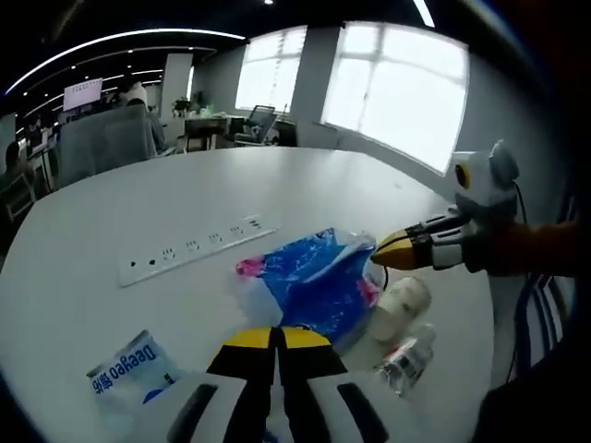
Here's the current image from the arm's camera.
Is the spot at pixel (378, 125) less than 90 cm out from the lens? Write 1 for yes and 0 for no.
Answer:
0
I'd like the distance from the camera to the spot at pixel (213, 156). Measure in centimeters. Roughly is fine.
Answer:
The camera is 66 cm from the spot at pixel (213, 156).
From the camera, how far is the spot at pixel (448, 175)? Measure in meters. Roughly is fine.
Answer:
1.35 m or so.
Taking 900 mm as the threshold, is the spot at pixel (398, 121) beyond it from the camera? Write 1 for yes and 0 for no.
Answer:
1
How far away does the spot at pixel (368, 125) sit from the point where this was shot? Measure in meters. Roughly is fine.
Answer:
Roughly 1.87 m.
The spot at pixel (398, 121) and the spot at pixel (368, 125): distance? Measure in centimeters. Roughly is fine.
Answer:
Roughly 38 cm in a straight line.
